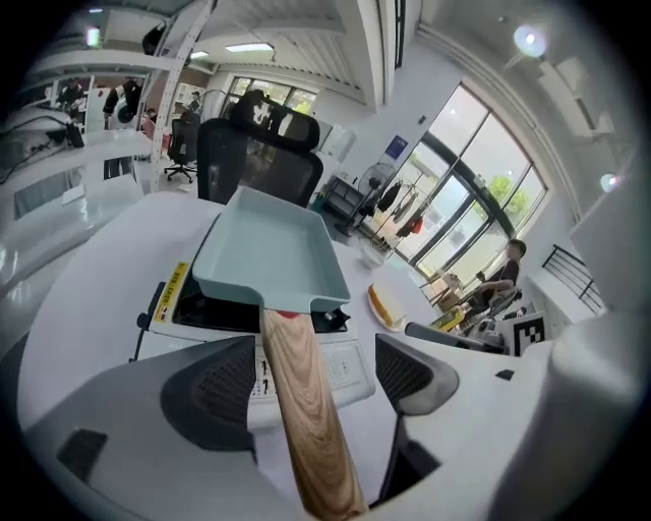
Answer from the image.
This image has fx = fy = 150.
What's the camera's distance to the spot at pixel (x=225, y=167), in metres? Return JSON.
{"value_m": 0.437}

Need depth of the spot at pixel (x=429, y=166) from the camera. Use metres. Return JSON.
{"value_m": 2.627}

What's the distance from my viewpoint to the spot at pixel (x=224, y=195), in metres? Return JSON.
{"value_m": 0.483}

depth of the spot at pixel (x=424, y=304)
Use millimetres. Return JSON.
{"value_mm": 626}

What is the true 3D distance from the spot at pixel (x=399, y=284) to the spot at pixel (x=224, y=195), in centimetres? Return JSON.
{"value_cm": 79.1}

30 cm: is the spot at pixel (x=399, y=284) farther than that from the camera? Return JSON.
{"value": true}

